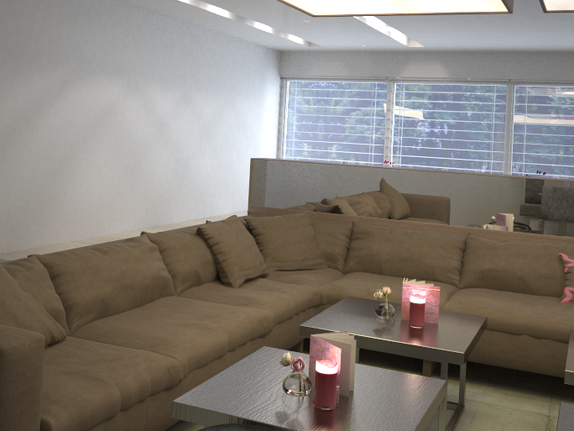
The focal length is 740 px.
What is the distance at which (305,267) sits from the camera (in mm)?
4411

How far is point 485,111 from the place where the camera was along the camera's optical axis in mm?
10879

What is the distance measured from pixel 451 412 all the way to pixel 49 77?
493 centimetres

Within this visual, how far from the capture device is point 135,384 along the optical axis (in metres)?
2.47

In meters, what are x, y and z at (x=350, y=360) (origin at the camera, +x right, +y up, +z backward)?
(0.19, -0.43, -2.33)

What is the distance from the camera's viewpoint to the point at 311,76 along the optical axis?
11.7m

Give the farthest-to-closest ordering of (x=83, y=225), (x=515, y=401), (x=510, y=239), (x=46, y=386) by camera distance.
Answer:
1. (x=83, y=225)
2. (x=510, y=239)
3. (x=515, y=401)
4. (x=46, y=386)

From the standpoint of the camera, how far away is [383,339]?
301 centimetres

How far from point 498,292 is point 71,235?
461 cm

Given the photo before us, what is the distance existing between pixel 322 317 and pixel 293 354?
58cm

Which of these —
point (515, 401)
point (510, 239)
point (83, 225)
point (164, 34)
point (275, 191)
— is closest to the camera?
point (515, 401)

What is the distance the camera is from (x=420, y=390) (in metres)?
2.45

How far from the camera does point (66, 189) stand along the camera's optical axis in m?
7.22

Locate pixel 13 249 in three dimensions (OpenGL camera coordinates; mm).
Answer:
(-2453, -303, -6637)

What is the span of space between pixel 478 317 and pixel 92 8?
536cm

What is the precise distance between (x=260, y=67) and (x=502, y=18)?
4.39 metres

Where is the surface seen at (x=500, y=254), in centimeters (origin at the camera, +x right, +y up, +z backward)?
(117, -21, -420)

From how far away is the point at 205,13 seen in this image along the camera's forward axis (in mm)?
8168

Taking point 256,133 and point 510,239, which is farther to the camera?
point 256,133

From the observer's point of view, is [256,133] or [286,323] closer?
[286,323]

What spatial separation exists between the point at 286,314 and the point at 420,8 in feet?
5.81

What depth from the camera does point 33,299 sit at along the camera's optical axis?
2613mm

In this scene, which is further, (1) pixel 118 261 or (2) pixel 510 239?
(2) pixel 510 239
